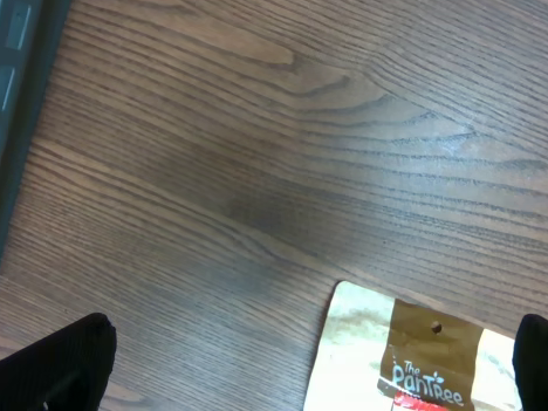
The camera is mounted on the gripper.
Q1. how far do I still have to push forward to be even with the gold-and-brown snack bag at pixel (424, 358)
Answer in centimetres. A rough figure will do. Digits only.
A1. 12

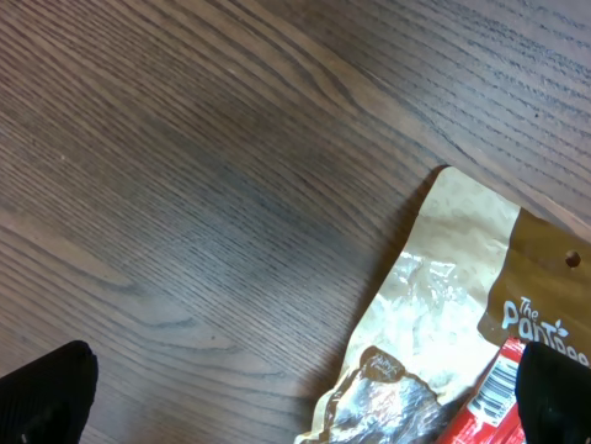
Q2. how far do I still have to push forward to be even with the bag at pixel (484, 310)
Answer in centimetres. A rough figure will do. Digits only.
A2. 8

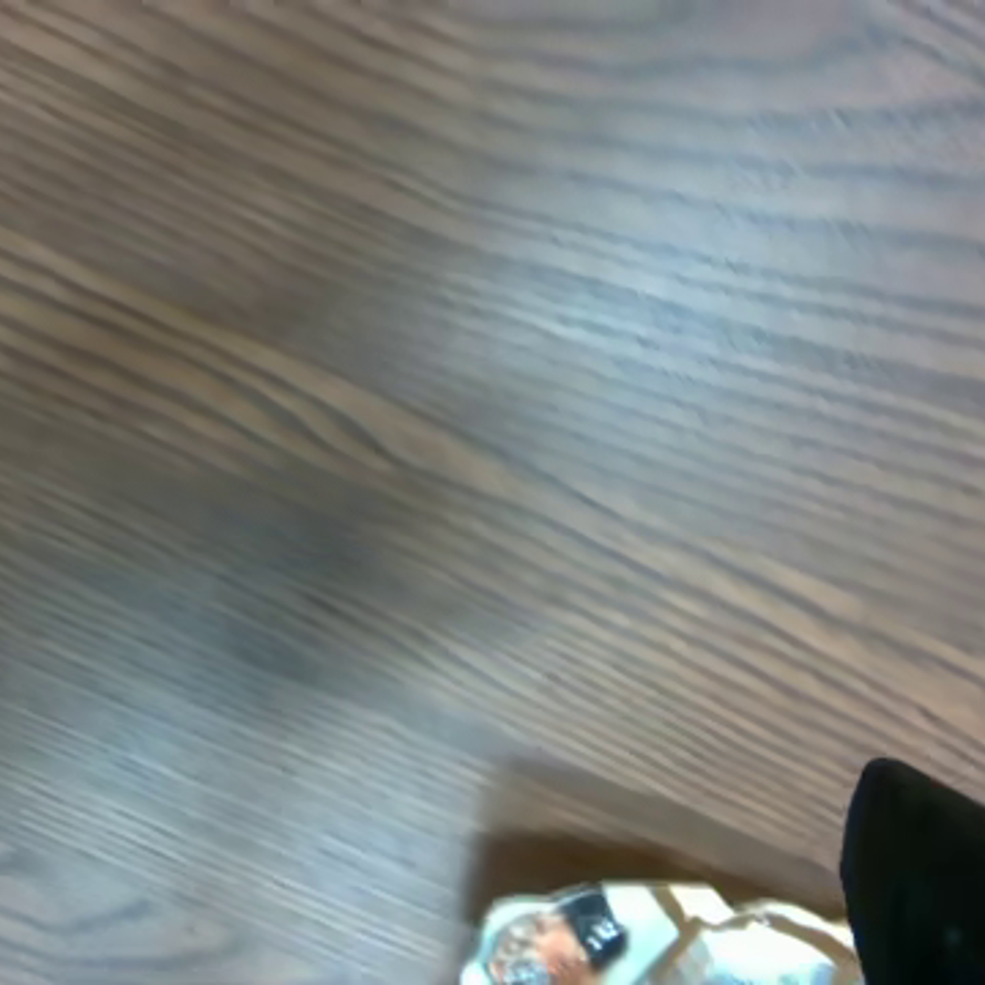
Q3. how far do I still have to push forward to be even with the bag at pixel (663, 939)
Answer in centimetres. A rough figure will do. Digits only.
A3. 10

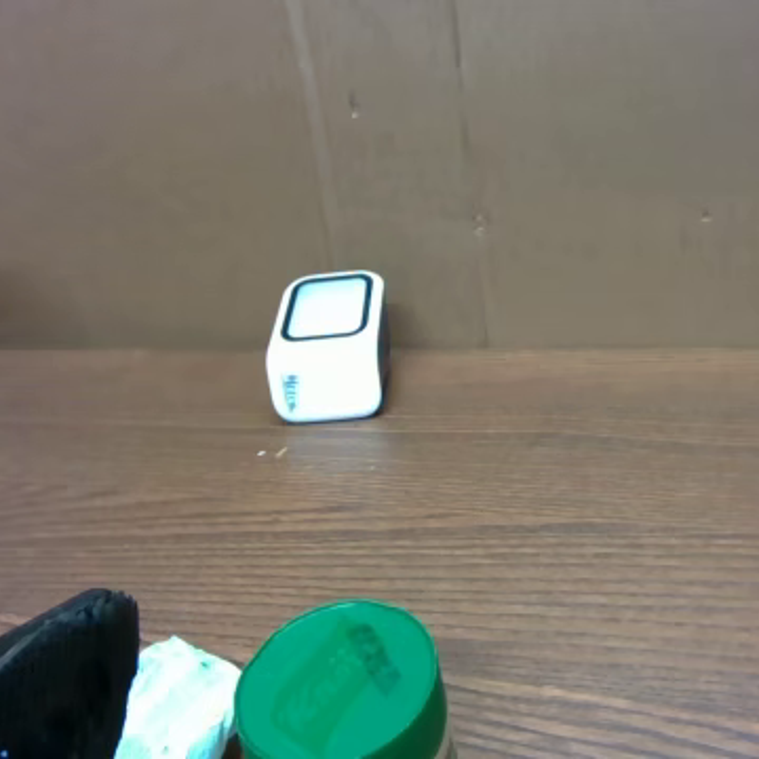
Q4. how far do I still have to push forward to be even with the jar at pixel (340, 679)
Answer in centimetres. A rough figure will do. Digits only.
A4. 9

